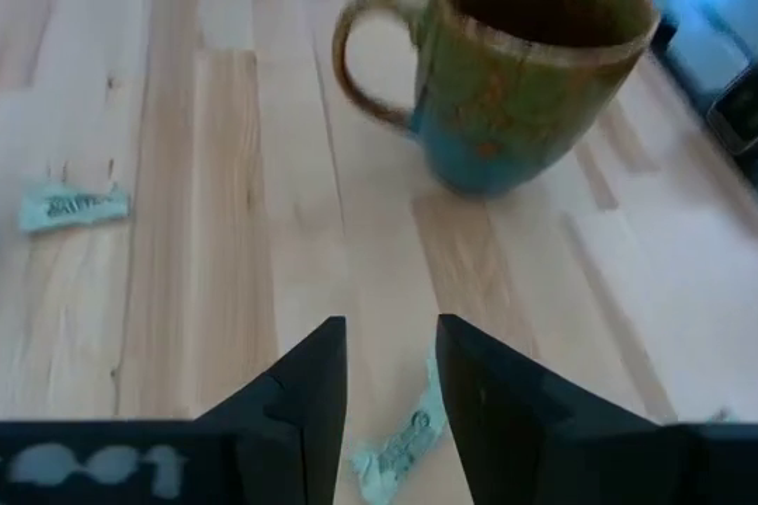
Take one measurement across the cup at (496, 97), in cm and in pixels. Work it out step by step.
Physical size ≈ 13.1 cm
Edges: (348, 97), (611, 97)
Apparent size = 611 - 348 = 263 px
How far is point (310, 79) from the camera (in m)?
0.325
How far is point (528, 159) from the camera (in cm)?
22.8
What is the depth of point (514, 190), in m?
0.285
